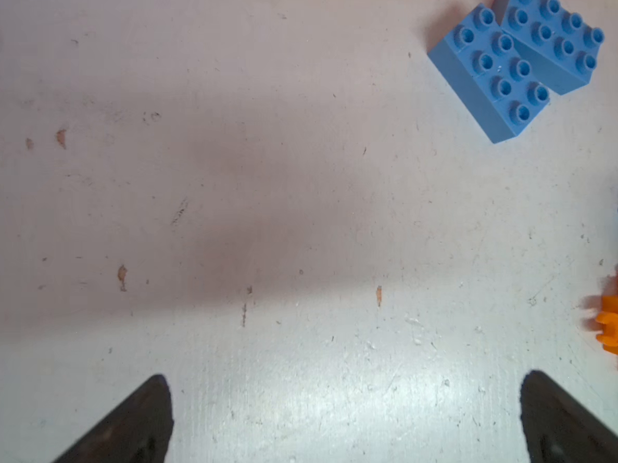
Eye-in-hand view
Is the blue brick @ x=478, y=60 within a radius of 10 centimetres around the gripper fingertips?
no
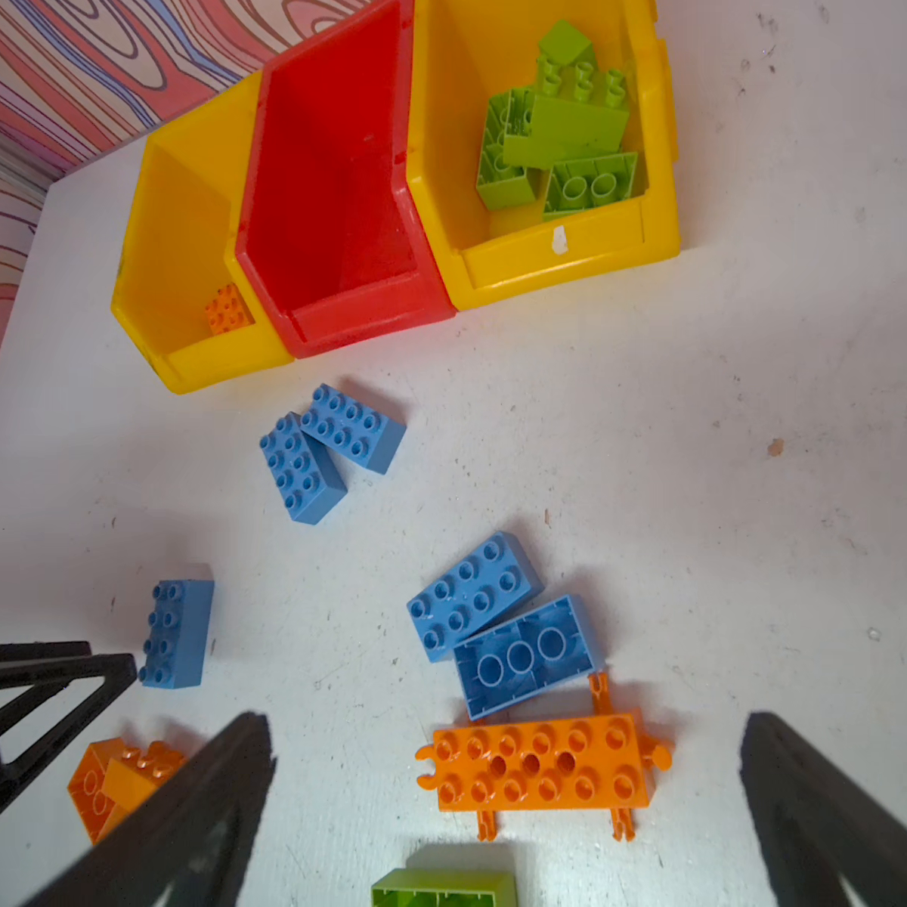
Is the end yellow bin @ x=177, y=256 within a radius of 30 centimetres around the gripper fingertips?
no
